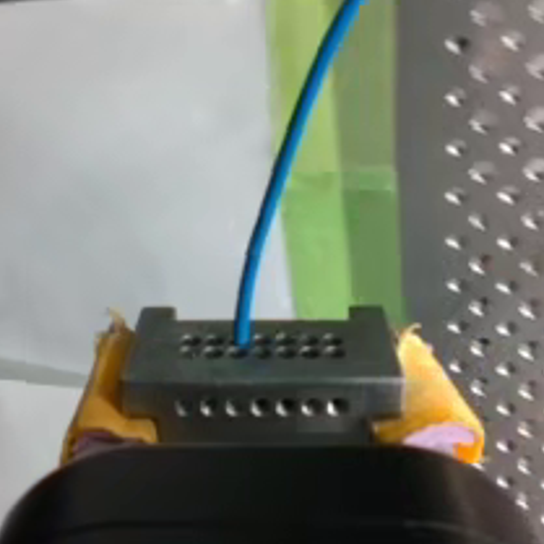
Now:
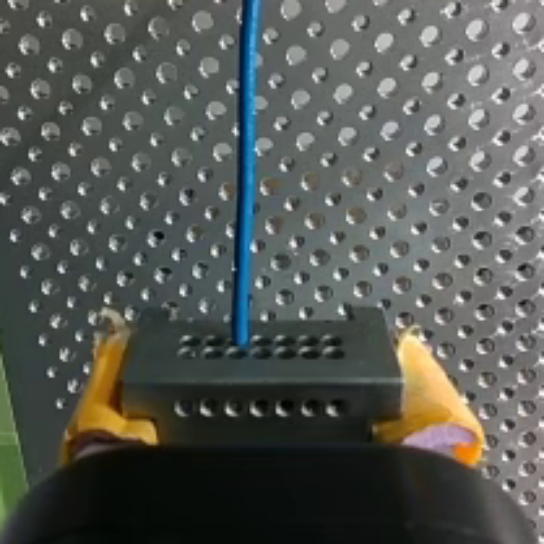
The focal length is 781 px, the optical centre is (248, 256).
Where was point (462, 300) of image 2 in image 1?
out of view
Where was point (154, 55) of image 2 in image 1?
out of view
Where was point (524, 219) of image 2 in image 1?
out of view
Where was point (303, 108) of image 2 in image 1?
out of view
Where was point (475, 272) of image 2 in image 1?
out of view
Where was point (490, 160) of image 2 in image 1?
out of view
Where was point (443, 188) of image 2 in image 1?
out of view
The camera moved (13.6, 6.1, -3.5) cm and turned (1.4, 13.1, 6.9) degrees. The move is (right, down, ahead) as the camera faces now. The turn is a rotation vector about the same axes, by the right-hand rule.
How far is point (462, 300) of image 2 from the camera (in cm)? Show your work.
In image 1: out of view, so can't triangulate
Depth: about 40.2 cm
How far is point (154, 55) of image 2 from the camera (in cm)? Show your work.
In image 1: out of view, so can't triangulate
Depth: about 35.8 cm
